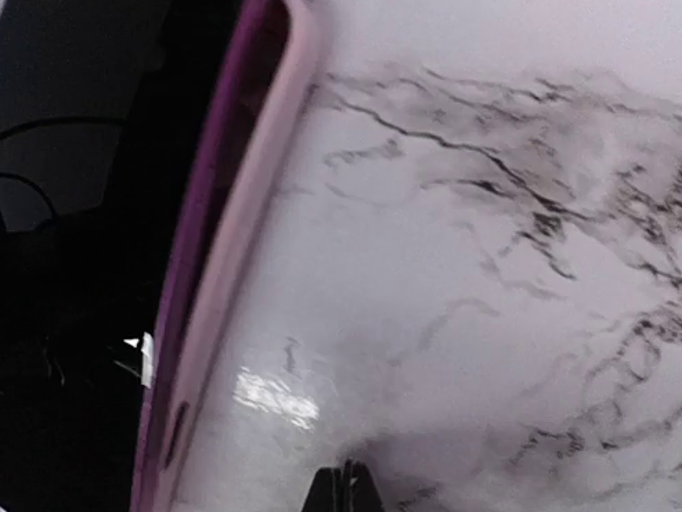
the surface at (547, 101) distance from the surface at (184, 442) (cm):
10.9
the surface at (627, 123) or the surface at (184, 442) in front:
surface at (627, 123)
the surface at (547, 101) distance to camera (cm):
8.5
camera-to-surface at (235, 158) distance (cm):
8.7
distance from camera to the surface at (299, 303) (cm):
9.7
